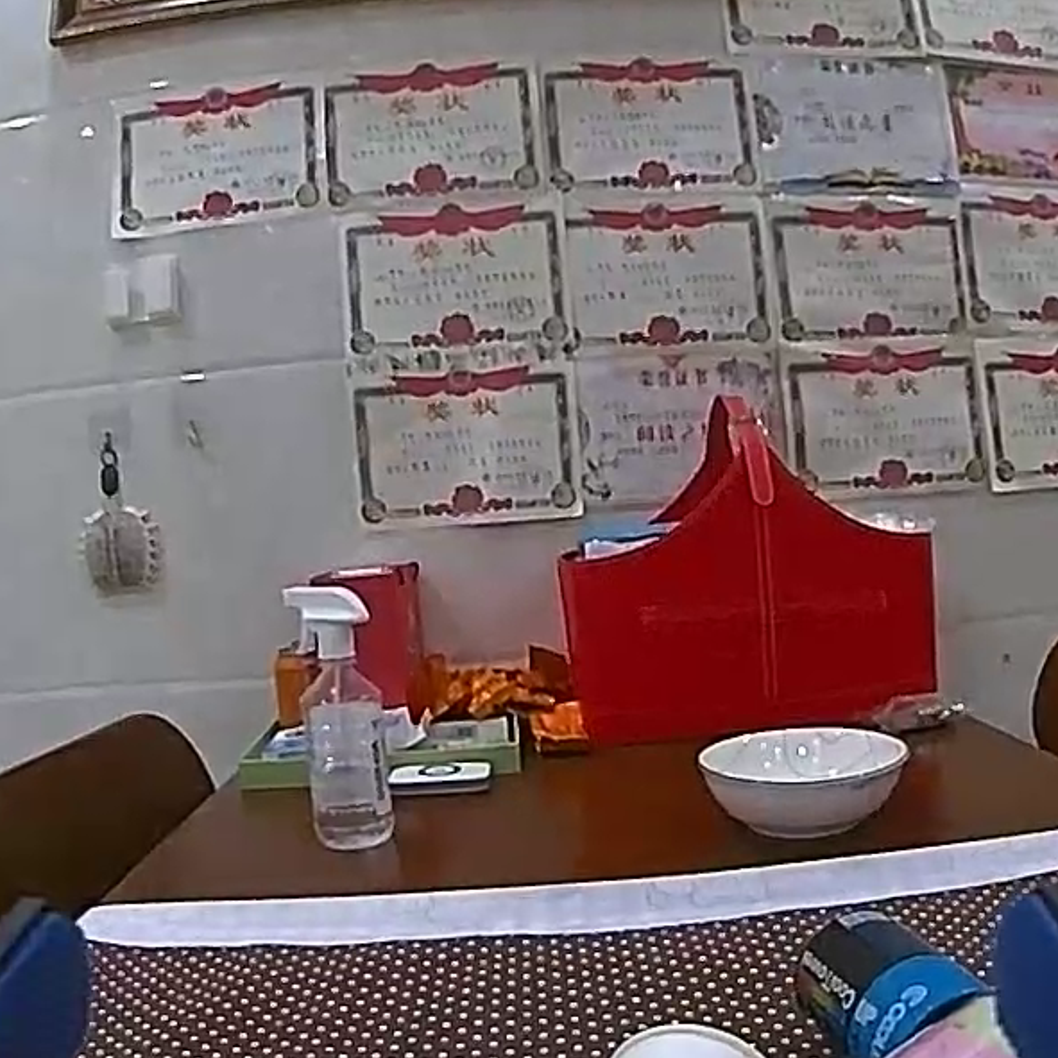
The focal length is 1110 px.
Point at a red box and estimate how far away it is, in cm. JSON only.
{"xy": [745, 616], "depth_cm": 119.0}
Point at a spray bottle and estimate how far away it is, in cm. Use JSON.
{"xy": [346, 724], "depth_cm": 90.5}
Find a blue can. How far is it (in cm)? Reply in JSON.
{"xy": [888, 983], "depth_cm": 44.5}
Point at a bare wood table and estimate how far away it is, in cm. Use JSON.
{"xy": [602, 831], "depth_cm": 89.6}
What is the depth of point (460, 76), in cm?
132.7
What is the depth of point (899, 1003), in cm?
43.0
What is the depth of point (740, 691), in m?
1.20
